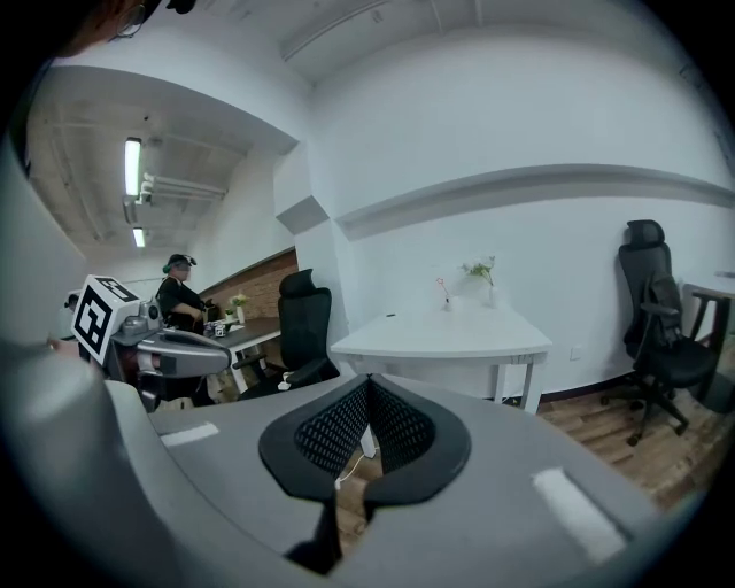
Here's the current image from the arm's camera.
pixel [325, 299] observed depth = 105 cm
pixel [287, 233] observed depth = 146 cm
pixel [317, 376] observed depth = 78 cm
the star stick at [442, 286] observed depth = 103 cm
